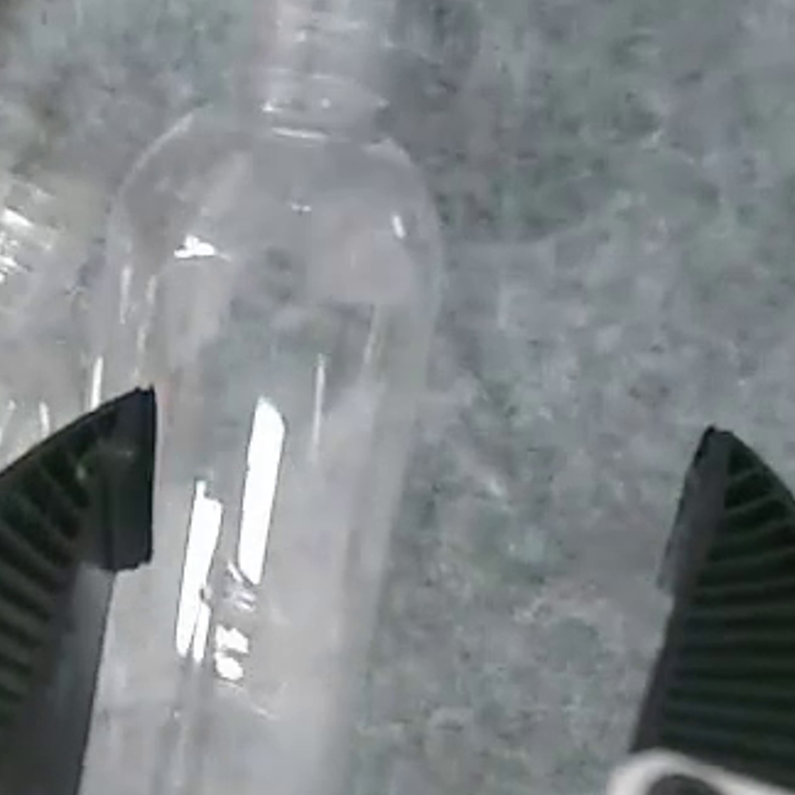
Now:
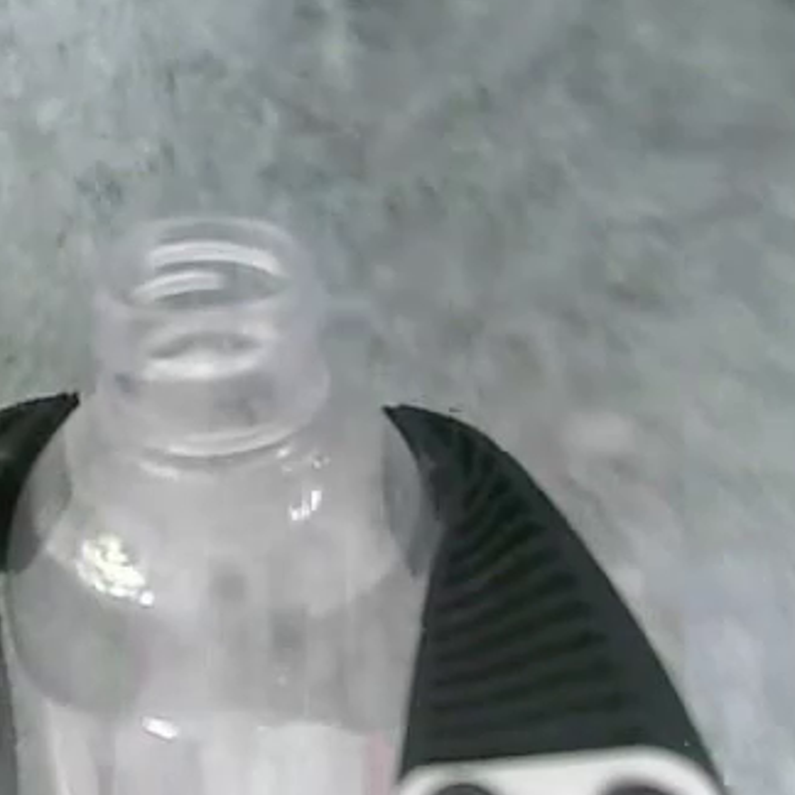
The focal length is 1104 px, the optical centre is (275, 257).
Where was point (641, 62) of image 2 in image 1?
out of view
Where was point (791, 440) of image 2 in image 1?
out of view
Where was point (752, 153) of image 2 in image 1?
out of view
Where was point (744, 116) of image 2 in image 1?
out of view
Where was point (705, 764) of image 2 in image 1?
on the gripper
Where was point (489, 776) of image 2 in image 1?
on the gripper
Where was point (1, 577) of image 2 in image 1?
on the gripper
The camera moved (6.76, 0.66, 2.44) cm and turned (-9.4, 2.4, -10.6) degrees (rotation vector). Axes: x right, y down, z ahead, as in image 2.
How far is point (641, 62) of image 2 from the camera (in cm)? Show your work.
Same point in image 1: out of view, so can't triangulate
Depth ~ 12.9 cm
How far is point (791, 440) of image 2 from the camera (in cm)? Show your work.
Same point in image 1: out of view, so can't triangulate
Depth ~ 15.2 cm
